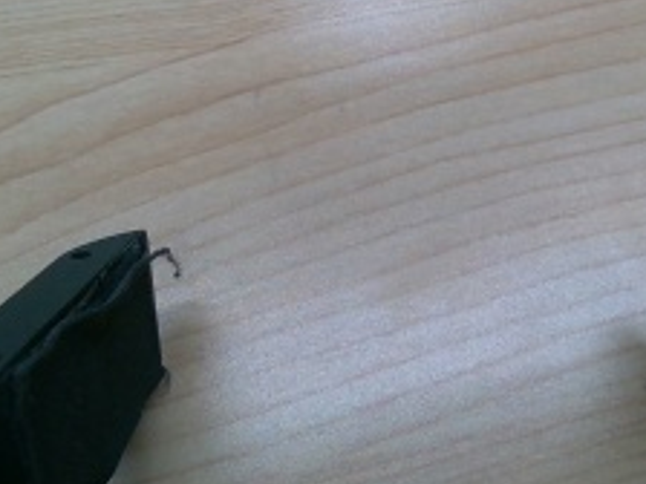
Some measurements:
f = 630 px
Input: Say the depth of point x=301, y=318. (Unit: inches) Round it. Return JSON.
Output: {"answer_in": 4}
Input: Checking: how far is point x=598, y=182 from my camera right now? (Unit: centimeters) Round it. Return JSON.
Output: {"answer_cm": 11}
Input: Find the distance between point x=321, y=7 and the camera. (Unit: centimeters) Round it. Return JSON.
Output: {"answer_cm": 14}
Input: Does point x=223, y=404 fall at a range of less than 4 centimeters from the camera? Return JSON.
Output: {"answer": false}
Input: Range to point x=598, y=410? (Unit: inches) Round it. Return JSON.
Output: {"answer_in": 4}
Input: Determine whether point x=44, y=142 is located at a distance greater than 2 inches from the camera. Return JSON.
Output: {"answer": true}
